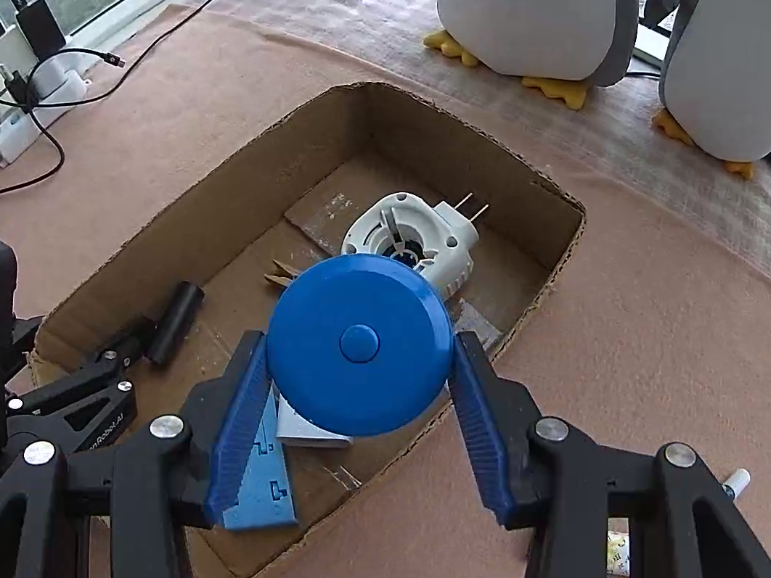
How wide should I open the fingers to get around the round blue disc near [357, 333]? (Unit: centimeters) 5 centimetres
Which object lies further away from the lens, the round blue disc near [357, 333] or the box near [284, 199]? The box
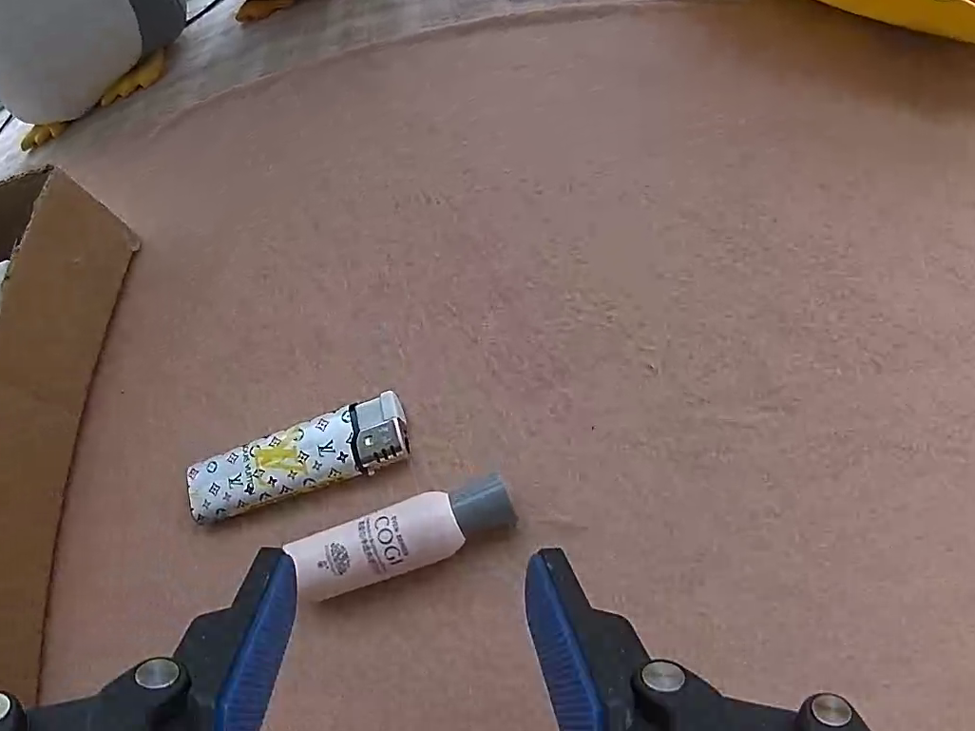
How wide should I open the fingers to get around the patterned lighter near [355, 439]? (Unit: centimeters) 2 centimetres
